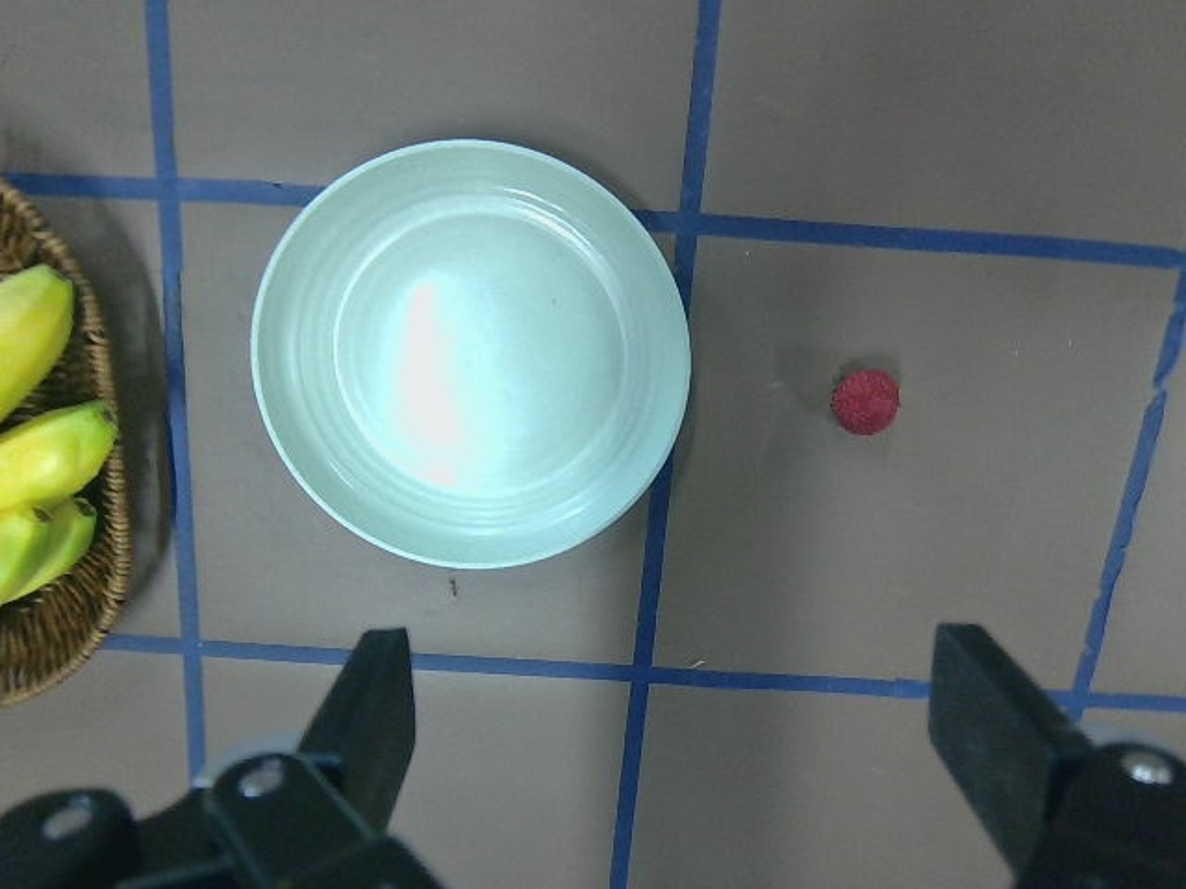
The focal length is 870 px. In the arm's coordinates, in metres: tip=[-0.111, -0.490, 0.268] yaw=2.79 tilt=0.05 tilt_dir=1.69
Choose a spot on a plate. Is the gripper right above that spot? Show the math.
Plate: pixel (471, 356)
Where the gripper would land: (630, 385)
Offset right in the image ≈ -0.075 m
Offset up in the image ≈ 0.014 m
Image right, in the arm's axes = (cos(yaw), sin(yaw)) = (cos(2.79), sin(2.79)) = (-0.939, 0.344)
Image up, in the arm's axes = (-sin(yaw), cos(yaw)) = (-0.344, -0.939)
Move = offset right × image right + offset up × image up = -0.075 × (-0.939, 0.344) + 0.014 × (-0.344, -0.939) = (0.066, -0.039) m
New position = tip + move = (-0.111, -0.490) + (0.066, -0.039) = (-0.045, -0.529) m
Length of the move = √(0.066² + (-0.039)²) = 0.077 m
Lined up (within 0.02 m)? 0.077 ≥ 0.02, so no
